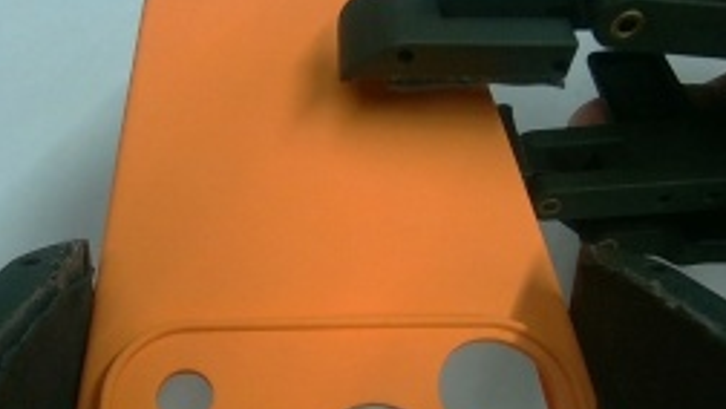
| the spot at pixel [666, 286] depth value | 8.1 centimetres. |
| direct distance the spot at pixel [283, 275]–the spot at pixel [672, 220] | 9.9 centimetres. |
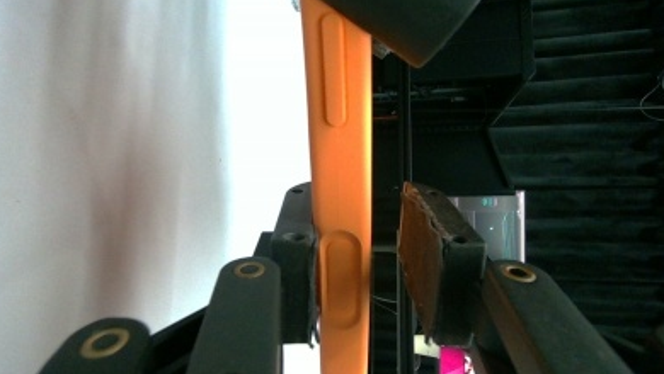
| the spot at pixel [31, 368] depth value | 9.8 centimetres. |
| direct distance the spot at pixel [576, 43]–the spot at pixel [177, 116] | 183.6 centimetres. |
